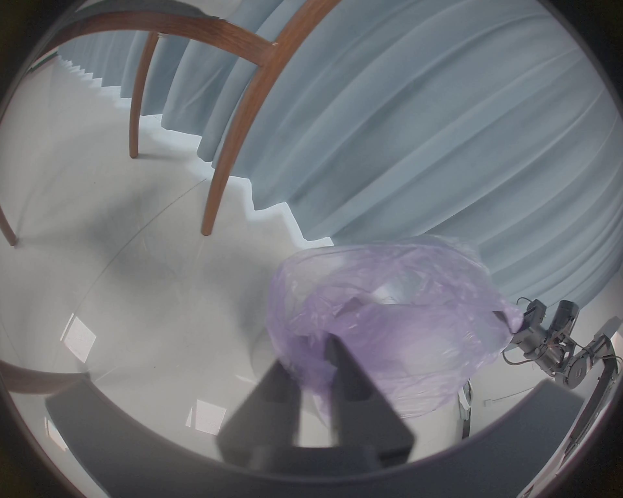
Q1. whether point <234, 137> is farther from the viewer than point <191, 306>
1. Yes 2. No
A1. 2. No

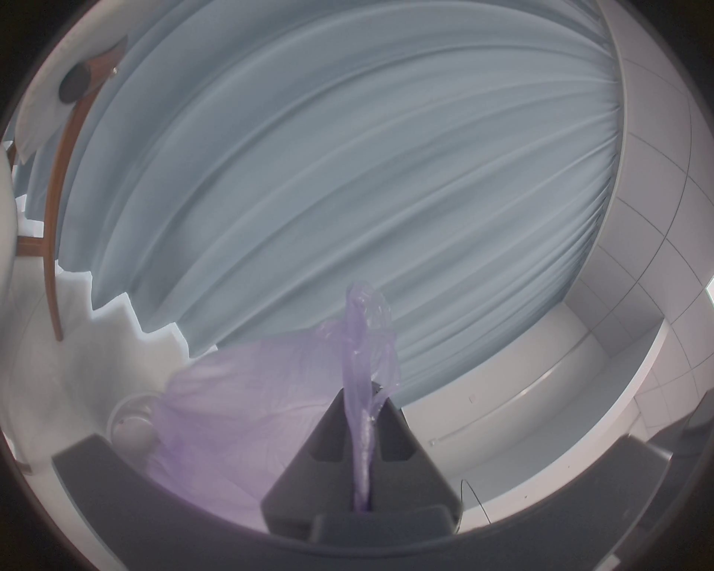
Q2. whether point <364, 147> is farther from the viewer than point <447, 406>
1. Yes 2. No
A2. 2. No

